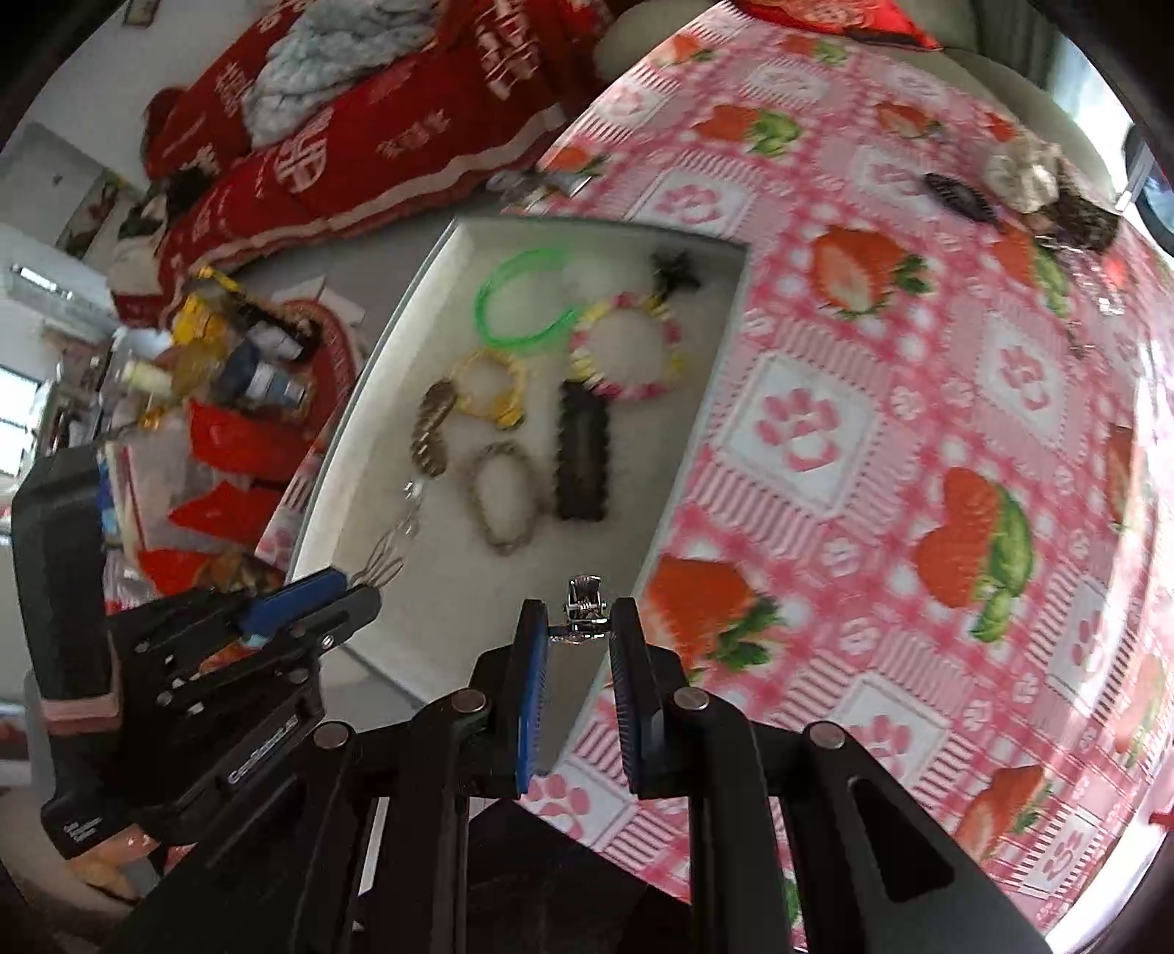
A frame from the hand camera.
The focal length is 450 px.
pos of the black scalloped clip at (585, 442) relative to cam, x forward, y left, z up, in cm 23.6, -0.5, 3.1
